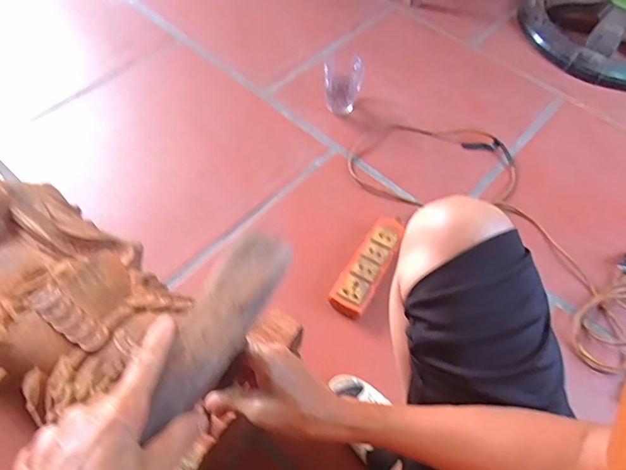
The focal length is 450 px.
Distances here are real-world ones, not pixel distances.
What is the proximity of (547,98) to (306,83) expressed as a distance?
59.3cm

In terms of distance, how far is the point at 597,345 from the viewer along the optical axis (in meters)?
0.775

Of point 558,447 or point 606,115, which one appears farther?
point 606,115

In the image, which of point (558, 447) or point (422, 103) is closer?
point (558, 447)

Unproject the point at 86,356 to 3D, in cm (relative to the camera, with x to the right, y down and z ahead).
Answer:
(-26.4, 14.1, 53.0)

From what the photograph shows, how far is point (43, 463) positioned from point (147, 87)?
0.996 metres

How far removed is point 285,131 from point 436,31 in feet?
1.881

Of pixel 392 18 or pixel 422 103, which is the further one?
pixel 392 18

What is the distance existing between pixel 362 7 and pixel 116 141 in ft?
2.513

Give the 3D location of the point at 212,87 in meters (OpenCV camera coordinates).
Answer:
(-0.239, -0.348, 1.074)

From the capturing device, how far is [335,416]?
39.3 cm

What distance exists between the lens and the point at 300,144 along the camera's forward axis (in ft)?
3.258

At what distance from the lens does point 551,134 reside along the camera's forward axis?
1038 millimetres

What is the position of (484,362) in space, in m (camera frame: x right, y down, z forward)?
(0.153, 0.113, 0.406)

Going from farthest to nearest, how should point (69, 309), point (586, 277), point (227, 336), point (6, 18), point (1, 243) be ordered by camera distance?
point (6, 18), point (586, 277), point (1, 243), point (69, 309), point (227, 336)

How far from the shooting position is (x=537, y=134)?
1.032m

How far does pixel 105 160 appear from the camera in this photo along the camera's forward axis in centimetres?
95.5

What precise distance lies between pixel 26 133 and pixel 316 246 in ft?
2.235

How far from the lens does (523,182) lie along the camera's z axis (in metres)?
0.955

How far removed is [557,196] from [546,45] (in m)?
0.491

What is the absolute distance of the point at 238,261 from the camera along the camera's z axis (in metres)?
0.382

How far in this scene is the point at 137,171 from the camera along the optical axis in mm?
940

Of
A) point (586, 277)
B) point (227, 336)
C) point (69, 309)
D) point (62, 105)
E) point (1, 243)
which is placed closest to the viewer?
point (227, 336)
